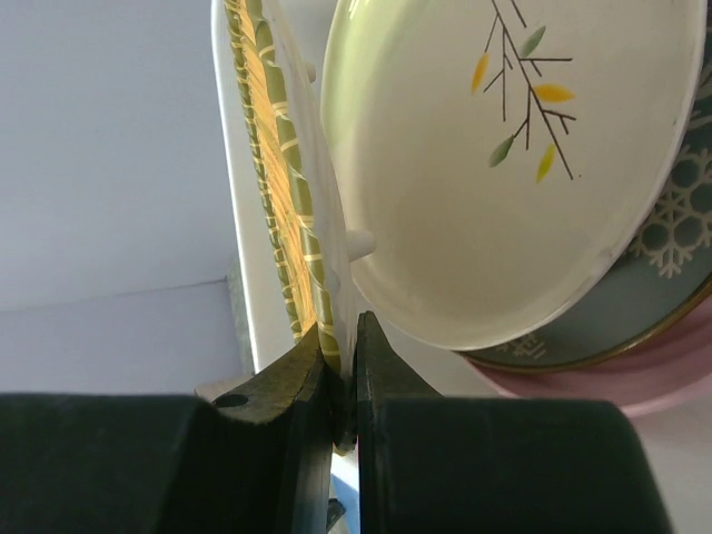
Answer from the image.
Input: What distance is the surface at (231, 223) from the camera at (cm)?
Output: 75.4 cm
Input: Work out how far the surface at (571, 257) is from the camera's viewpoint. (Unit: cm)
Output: 14.4 cm
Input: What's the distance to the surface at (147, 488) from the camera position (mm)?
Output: 30 mm
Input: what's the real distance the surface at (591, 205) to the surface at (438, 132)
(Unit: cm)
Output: 7.9 cm
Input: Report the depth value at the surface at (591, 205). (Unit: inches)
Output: 5.4 in
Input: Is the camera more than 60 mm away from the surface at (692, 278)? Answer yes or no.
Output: yes
